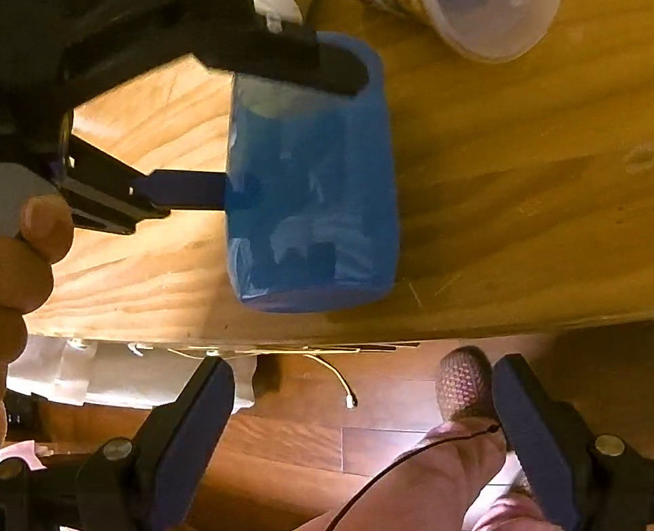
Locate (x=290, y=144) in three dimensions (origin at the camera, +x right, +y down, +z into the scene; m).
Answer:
(-0.014, -0.044, 0.149)

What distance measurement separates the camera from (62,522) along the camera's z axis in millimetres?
62

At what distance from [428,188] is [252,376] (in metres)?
1.07

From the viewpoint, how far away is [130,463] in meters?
0.07

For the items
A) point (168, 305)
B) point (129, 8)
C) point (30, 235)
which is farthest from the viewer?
point (168, 305)

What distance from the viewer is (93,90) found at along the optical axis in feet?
0.29

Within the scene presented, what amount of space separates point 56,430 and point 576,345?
2476 mm

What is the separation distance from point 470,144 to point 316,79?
0.262 ft

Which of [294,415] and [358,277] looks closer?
[358,277]

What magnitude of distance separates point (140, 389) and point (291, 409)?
41.9 centimetres

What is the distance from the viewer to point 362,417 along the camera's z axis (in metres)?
0.94

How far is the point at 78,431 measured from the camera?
1.72 m

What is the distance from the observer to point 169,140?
0.965 ft

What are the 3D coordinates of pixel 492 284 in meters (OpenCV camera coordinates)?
(0.060, 0.007, 0.146)

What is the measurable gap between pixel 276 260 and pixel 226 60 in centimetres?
6.8

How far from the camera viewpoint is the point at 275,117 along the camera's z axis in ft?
0.51

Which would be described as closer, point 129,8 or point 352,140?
point 129,8

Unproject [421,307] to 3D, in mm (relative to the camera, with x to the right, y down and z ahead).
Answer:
(36, 17, 160)

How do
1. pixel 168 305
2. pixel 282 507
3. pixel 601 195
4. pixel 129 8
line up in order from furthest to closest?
pixel 282 507, pixel 168 305, pixel 601 195, pixel 129 8

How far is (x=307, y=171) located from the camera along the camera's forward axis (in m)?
0.14

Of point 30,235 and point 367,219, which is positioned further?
point 367,219

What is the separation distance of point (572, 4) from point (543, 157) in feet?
0.28

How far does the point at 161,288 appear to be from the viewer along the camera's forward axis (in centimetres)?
25.9
